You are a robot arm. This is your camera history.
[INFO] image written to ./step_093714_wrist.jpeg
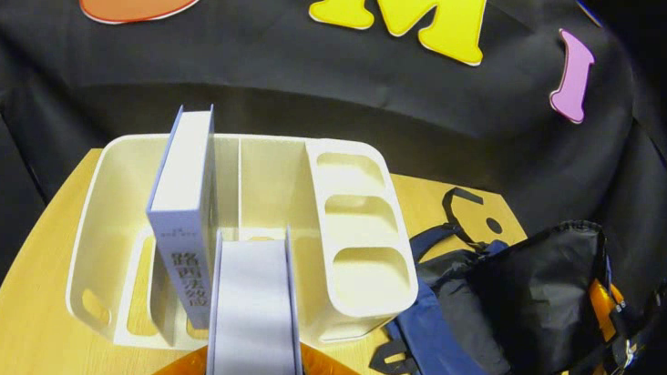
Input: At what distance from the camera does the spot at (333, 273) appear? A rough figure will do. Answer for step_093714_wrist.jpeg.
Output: 26 cm
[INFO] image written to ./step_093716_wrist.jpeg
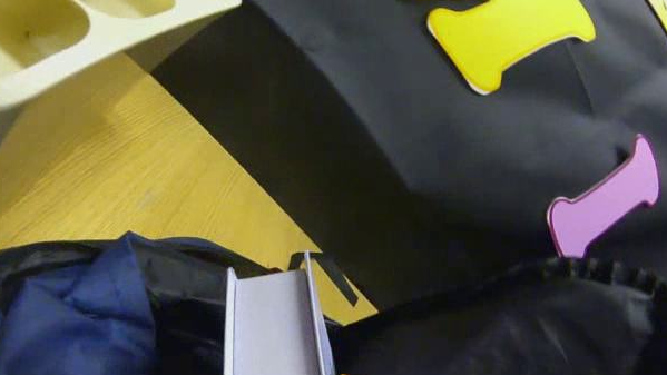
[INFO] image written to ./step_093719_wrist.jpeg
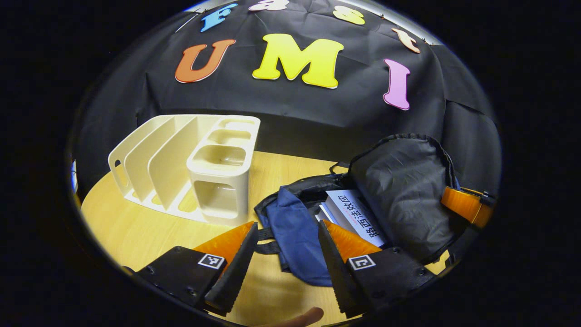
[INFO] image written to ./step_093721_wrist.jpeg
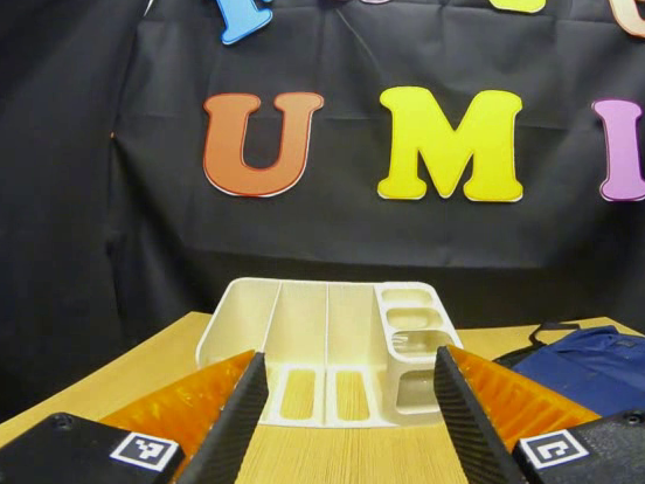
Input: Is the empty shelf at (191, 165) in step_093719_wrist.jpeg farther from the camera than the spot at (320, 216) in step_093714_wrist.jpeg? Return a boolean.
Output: False
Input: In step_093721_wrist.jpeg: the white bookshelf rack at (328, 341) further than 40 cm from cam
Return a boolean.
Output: True
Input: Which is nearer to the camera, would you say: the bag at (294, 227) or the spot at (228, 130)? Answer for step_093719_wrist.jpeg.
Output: The bag at (294, 227)
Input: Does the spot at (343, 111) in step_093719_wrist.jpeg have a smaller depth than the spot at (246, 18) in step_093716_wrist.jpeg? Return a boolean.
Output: False
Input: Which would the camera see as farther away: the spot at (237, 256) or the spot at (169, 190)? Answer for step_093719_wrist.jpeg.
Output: The spot at (169, 190)
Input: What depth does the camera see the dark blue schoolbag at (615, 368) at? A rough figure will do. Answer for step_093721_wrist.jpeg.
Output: 46 cm
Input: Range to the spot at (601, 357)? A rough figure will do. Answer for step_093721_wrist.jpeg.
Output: 49 cm
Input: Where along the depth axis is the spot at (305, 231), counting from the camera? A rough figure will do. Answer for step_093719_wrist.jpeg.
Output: 24 cm
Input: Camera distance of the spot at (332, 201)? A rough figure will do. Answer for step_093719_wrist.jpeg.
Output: 27 cm
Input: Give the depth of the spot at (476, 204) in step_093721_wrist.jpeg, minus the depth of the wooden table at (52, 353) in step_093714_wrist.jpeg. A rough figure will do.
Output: 63 cm
